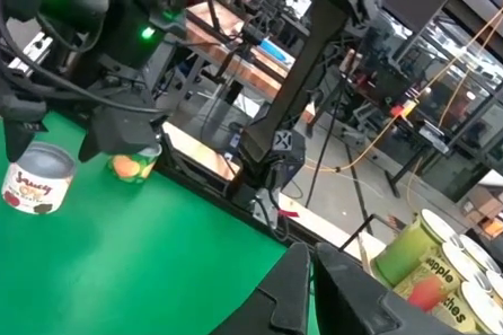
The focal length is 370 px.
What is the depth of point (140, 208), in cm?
53.5
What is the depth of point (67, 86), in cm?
34.0
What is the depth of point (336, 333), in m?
0.079
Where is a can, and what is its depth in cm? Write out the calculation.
Position in the image: (38, 178)
Endpoints: (26, 211), (51, 144)
Size in the image = √((51 − 26)² + (211 − 144)²) = 72 px
True size ≈ 8.1 cm
Depth = focal length × true size ÷ size in the image = 370 × 8.1 ÷ 72 = 41.6 cm
